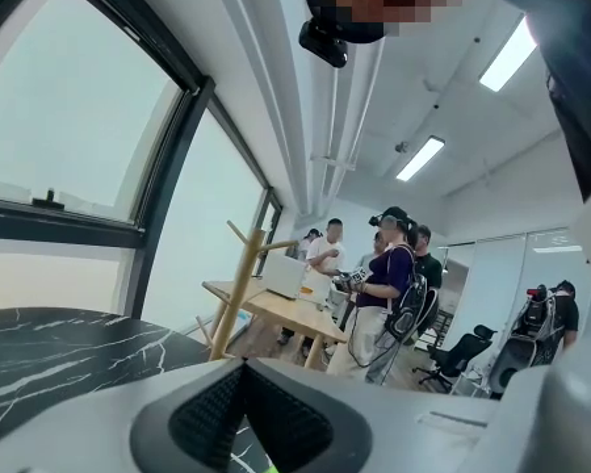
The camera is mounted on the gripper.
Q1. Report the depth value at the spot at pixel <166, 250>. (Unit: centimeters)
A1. 100.3 cm

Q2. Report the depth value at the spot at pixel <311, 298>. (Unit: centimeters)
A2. 166.7 cm

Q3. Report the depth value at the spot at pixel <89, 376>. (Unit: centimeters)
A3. 16.8 cm

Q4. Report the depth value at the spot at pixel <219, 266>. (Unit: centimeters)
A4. 187.0 cm

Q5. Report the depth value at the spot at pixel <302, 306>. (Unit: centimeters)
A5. 128.1 cm

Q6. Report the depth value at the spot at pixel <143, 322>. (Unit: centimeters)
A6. 41.1 cm

